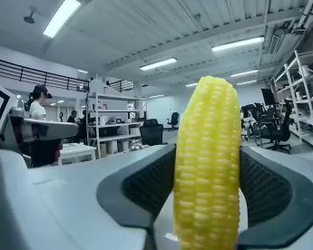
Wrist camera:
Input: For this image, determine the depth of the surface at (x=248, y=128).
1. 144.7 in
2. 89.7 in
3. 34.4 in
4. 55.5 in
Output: 1
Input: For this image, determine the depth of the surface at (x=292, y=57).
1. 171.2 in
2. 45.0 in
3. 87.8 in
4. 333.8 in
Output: 3
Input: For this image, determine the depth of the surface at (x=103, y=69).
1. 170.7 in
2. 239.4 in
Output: 1
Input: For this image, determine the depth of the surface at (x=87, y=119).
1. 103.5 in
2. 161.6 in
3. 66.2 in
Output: 2
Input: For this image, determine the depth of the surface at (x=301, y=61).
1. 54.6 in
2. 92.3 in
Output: 1
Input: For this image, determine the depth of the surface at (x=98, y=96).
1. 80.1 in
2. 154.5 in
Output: 2
